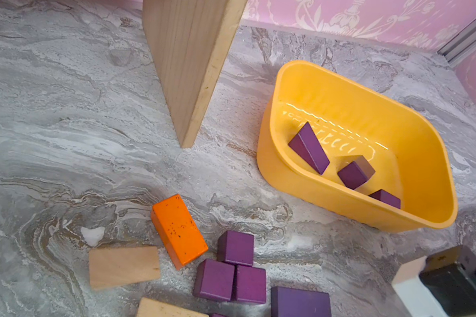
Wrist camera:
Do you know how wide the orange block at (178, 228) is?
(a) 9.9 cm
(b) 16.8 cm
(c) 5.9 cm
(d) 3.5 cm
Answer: (d) 3.5 cm
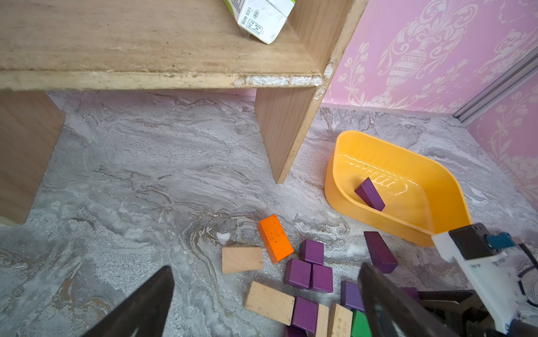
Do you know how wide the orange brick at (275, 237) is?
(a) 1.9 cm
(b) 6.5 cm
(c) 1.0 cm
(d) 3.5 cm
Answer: (d) 3.5 cm
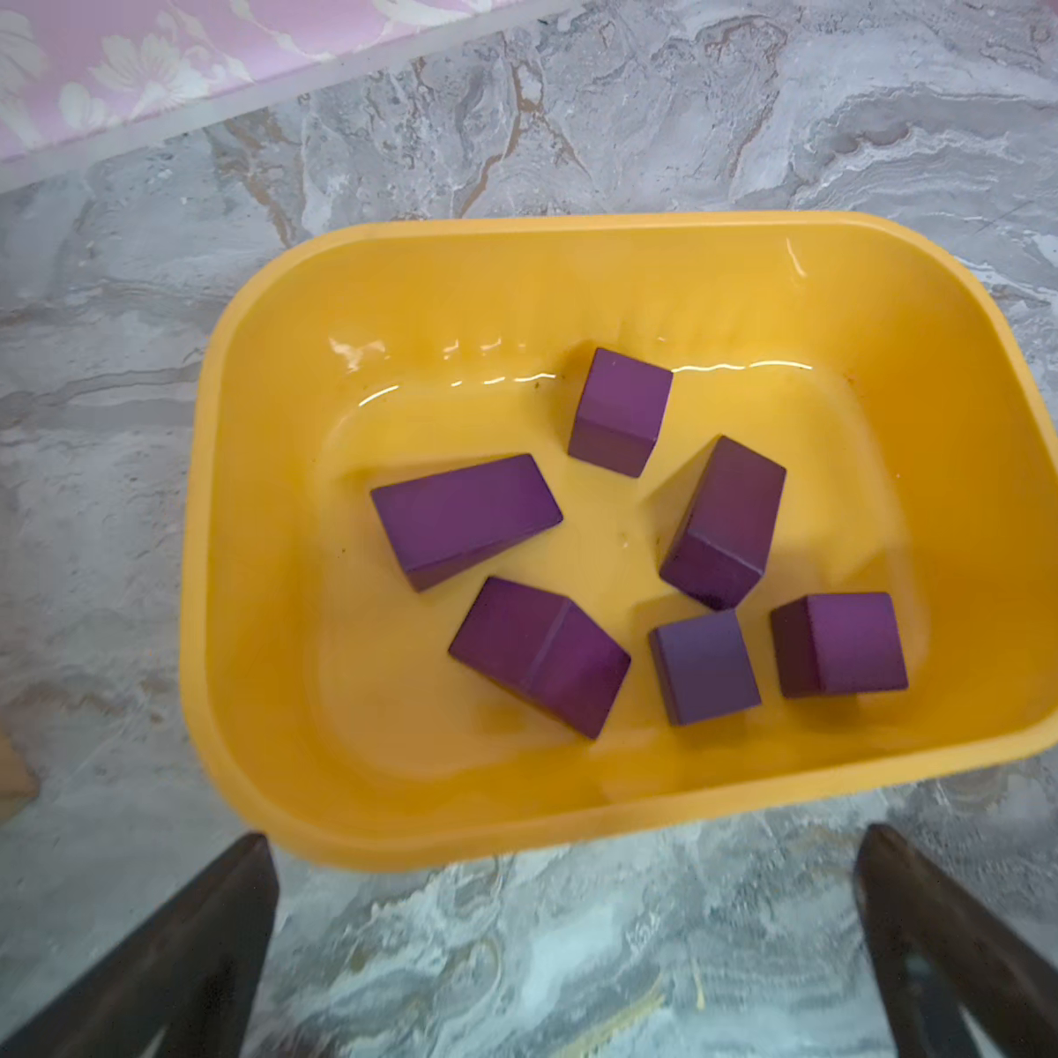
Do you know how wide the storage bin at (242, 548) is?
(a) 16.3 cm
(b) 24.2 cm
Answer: (a) 16.3 cm
